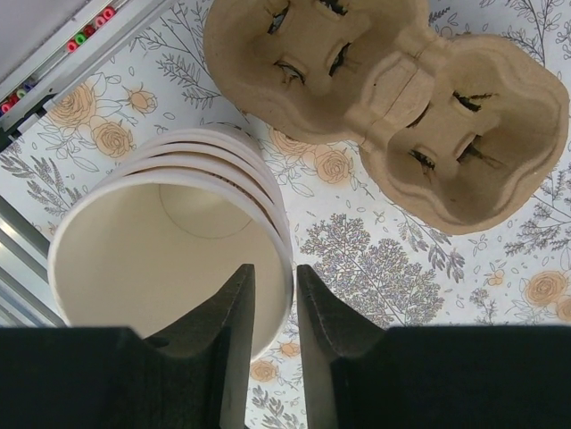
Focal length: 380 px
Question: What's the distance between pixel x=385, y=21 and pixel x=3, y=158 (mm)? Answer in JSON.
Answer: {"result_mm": 294}

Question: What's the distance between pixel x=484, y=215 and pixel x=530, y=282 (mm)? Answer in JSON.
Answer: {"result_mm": 166}

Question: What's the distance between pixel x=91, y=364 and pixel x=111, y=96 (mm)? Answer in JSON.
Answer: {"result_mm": 289}

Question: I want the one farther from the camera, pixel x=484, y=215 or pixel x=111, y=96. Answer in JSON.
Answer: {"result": "pixel x=111, y=96"}

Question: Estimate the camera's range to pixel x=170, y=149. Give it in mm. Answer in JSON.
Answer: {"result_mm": 151}

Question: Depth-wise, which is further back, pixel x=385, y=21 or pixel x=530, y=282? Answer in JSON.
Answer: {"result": "pixel x=530, y=282"}

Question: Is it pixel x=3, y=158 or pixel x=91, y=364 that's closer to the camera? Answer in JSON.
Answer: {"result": "pixel x=91, y=364"}

